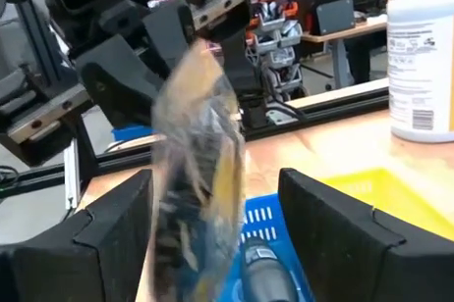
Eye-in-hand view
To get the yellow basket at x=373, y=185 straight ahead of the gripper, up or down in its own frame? Down
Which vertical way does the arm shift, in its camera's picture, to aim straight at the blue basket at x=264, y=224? Down
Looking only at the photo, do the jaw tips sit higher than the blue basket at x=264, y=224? Yes
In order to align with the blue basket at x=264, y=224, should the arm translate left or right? Right
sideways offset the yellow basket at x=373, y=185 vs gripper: 20 centimeters to the right
